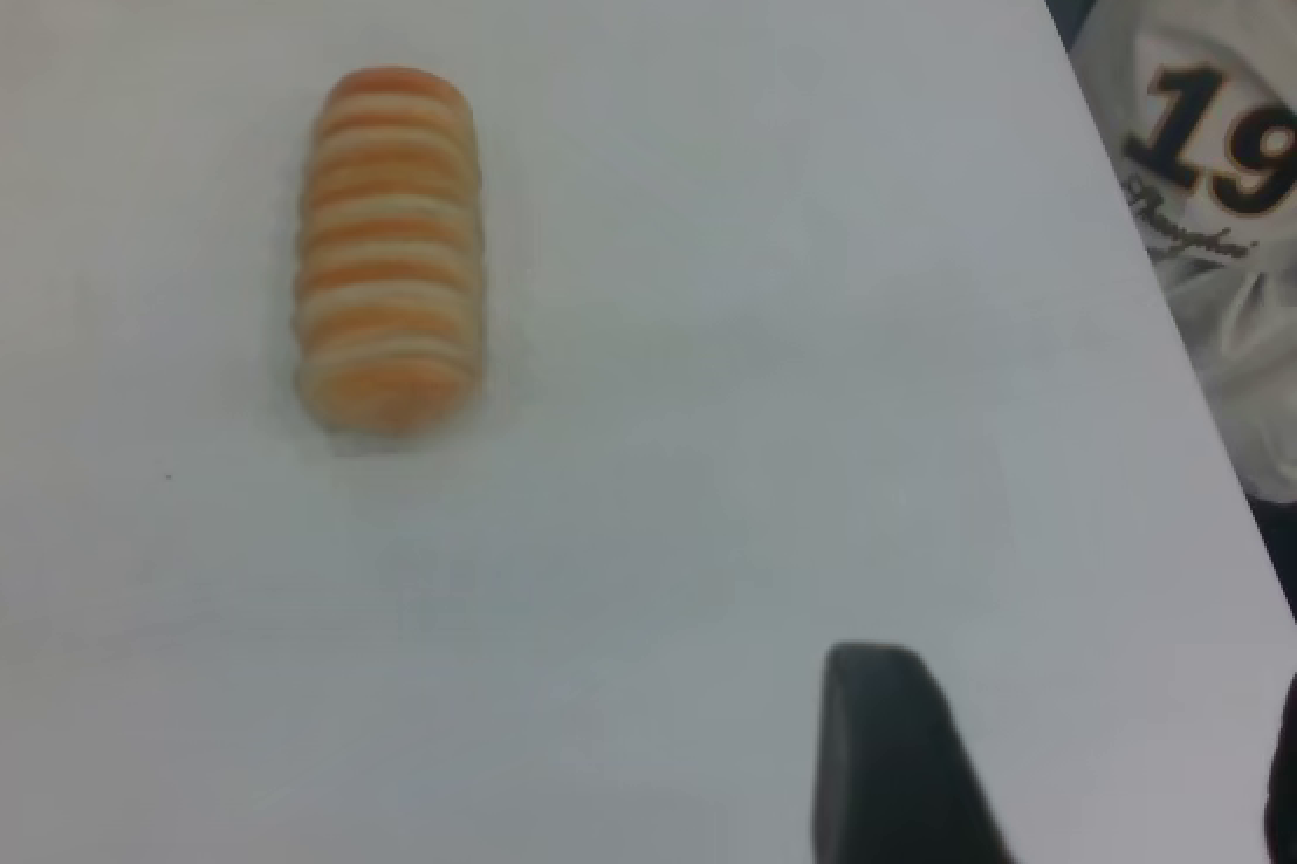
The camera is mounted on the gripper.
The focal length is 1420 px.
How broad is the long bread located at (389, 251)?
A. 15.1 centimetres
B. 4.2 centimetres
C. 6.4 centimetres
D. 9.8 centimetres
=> C
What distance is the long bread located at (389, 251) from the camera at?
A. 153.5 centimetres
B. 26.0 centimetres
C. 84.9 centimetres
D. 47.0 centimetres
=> D
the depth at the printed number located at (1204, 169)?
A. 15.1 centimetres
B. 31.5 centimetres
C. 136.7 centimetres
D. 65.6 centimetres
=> D
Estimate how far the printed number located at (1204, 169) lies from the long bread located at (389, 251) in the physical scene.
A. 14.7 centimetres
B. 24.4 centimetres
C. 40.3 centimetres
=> C
